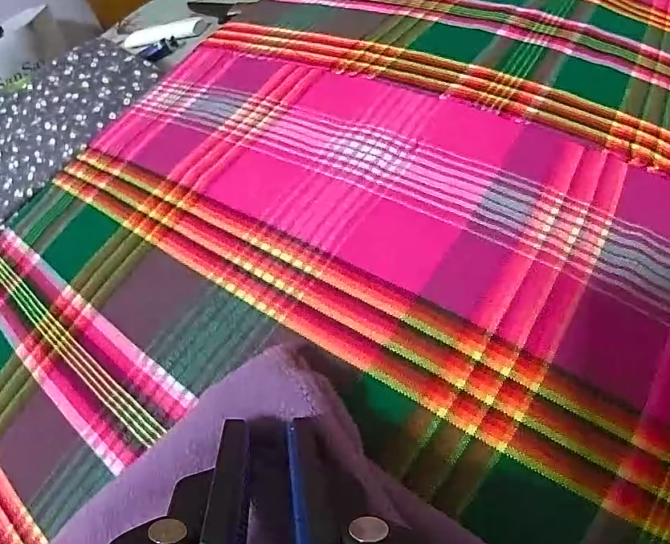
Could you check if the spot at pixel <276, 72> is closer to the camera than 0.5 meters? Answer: Yes.
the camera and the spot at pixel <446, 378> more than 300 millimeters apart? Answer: No.
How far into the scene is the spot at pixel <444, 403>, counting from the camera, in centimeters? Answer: 13.8 centimeters.
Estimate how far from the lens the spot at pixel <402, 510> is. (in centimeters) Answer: 11.5 centimeters.
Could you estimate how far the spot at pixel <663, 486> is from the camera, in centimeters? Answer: 10.8 centimeters.
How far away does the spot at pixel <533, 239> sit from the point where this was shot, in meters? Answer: 0.162 meters.
